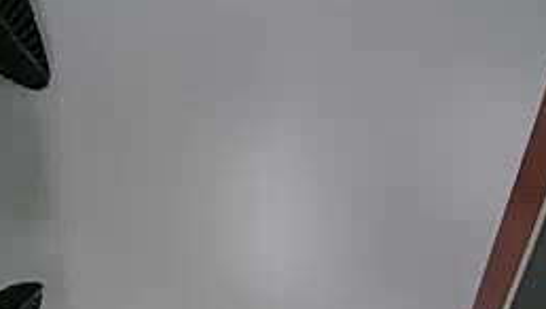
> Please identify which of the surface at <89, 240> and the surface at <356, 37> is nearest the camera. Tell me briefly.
The surface at <89, 240> is closest.
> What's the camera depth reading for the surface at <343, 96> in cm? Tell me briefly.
I'd say 24.3 cm.
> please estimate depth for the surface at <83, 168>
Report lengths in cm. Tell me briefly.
Estimated at 17.4 cm.
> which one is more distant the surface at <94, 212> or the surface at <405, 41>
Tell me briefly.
The surface at <405, 41> is further away.
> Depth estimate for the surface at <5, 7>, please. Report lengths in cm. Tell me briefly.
13.1 cm from the camera.
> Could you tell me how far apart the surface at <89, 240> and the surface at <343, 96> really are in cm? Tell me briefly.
Approximately 14.3 cm.
